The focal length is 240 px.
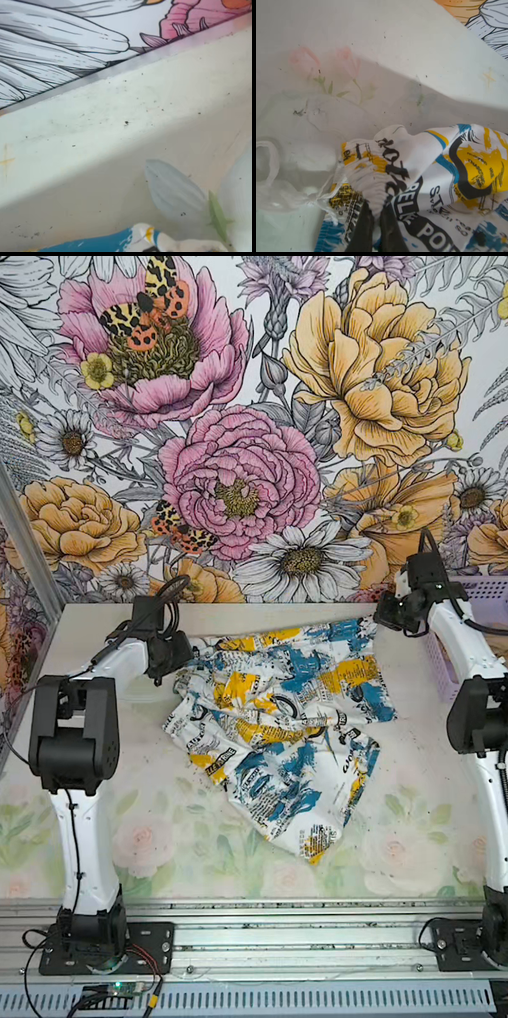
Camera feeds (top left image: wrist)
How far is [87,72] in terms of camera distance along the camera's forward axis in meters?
0.27

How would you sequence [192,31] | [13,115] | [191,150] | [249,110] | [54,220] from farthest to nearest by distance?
[13,115] → [54,220] → [192,31] → [191,150] → [249,110]

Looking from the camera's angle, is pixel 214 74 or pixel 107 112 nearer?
pixel 214 74

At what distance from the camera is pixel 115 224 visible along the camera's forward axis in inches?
7.97

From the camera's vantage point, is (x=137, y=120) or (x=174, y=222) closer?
(x=174, y=222)

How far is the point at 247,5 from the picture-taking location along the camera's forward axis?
15.9 centimetres

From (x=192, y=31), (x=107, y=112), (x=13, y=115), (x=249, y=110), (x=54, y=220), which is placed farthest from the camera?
(x=13, y=115)

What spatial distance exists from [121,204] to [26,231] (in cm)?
13.0

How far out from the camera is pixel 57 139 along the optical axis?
0.26 m

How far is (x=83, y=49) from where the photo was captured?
0.22m

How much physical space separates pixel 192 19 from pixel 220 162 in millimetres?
103

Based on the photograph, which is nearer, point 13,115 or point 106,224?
point 106,224

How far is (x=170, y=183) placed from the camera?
0.17 meters

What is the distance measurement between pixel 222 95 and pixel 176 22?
66 millimetres

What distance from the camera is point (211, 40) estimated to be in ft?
0.54

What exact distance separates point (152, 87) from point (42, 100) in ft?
0.45

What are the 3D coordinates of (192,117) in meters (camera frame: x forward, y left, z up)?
(0.166, -0.047, 0.005)

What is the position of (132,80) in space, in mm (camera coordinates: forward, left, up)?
(206, -7, 35)

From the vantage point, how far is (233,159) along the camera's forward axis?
0.14 meters

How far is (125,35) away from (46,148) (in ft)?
0.45

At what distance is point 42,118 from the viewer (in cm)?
28.0

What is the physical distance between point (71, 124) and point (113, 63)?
6.7cm

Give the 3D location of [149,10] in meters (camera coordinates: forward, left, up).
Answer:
(0.170, -0.017, 0.073)
